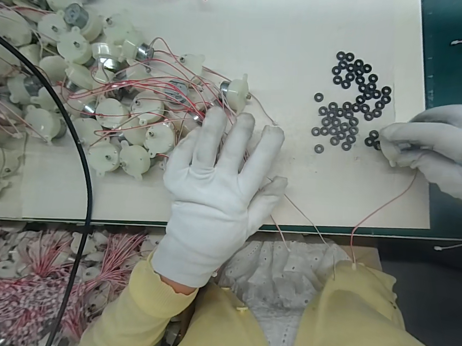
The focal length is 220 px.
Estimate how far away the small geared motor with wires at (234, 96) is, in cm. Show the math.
Opposite edges: (237, 78), (237, 113)
Real size ≈ 3.9 cm
Apparent size = 113 - 78 = 35 px
Distance = focal length · real size / apparent size = 220 · 3.9 / 35 = 24.5 cm
